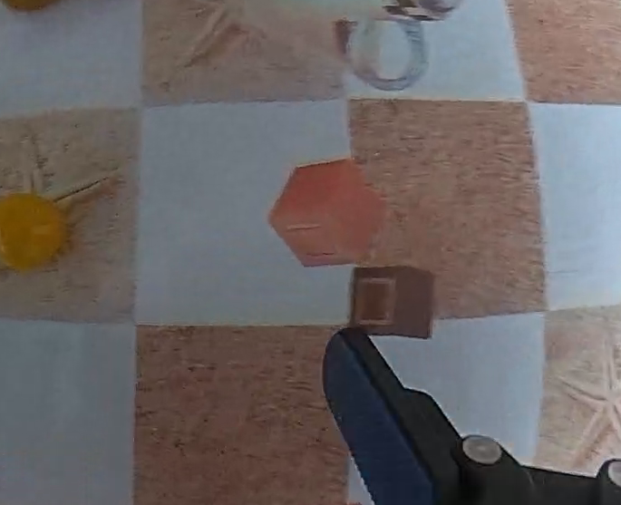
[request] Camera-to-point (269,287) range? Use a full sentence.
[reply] The z-distance from the camera to point (269,287) is 162 millimeters.
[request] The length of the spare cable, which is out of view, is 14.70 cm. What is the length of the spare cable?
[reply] 14.70 cm
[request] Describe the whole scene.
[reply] A surface with a brown, beige and pale blue checkered pattern, some squares showing starfish, is seen from above. A reddish five-sided piece and a small brown square piece lie near the middle, with a round yellow object at the left and a clear ring-shaped item at the top. A dark gripper finger reaches in from the bottom right.
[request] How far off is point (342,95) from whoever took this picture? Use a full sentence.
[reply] Point (342,95) has a depth from the camera of 168 millimeters.
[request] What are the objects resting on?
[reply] A checkered patterned surface
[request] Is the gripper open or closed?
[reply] Can't tell; only one finger is clearly visible
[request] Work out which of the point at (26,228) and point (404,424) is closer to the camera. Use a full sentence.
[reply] For the point at (26,228) versus point (404,424), closer to the camera is point (404,424).
